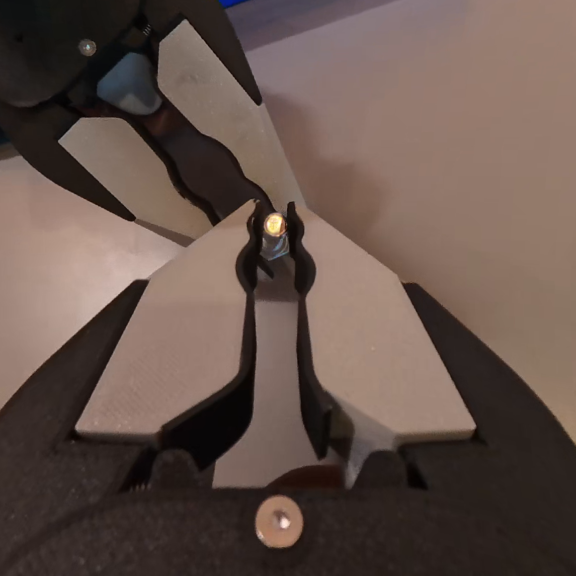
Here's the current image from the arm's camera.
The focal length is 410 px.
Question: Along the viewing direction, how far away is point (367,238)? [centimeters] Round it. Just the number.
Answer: 20

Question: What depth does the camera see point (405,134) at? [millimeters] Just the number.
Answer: 212

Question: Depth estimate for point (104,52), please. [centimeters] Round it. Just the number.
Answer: 14

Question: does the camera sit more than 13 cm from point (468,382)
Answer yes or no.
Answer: no

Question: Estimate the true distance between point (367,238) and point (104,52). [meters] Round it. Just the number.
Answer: 0.14

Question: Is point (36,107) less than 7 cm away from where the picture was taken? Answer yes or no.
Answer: no

